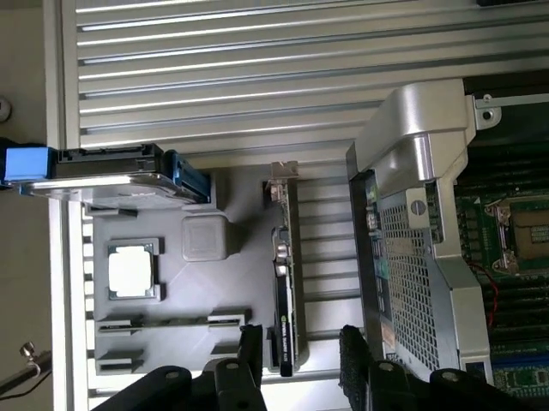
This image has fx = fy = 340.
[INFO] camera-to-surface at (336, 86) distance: 370 millimetres.
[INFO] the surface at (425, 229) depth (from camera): 206 millimetres.
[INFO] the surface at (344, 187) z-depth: 359 millimetres.
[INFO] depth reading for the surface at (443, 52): 372 millimetres.
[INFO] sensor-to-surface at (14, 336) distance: 1179 millimetres.
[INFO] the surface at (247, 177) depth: 359 millimetres.
